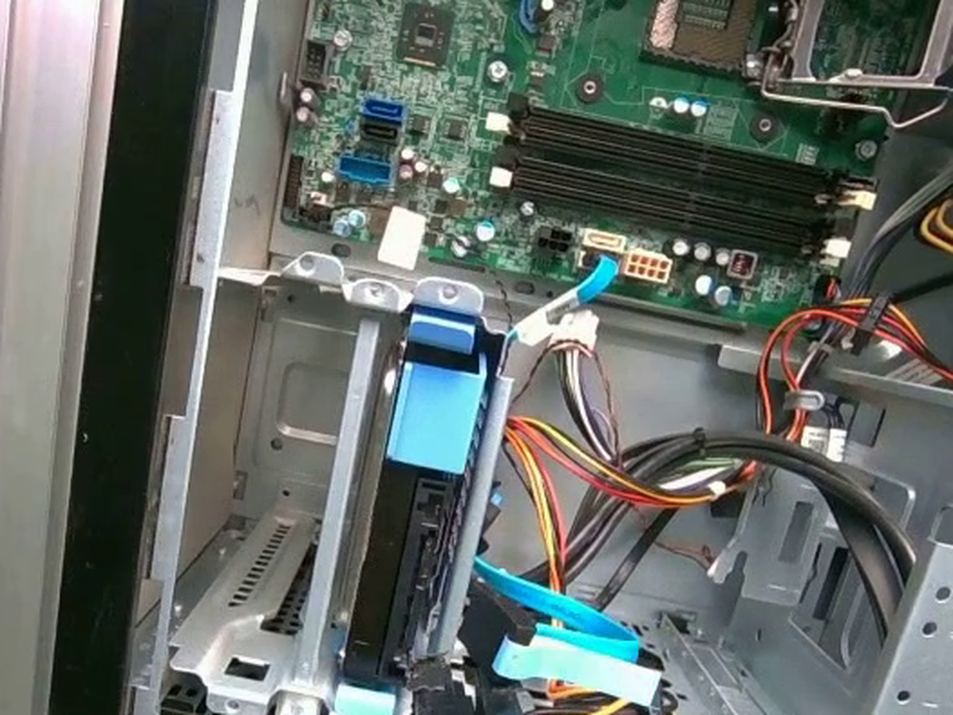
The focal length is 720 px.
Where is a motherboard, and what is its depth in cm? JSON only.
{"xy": [518, 133], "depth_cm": 29.0}
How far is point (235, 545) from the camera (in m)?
0.329
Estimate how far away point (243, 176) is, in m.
0.263
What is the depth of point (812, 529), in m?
0.285
